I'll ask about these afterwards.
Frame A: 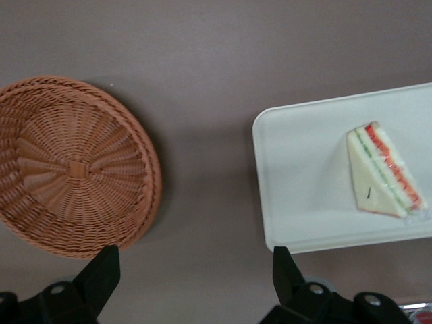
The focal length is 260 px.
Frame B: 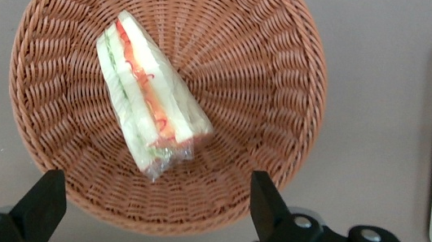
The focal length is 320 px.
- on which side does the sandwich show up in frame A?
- Right.
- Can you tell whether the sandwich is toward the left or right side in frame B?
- Left.
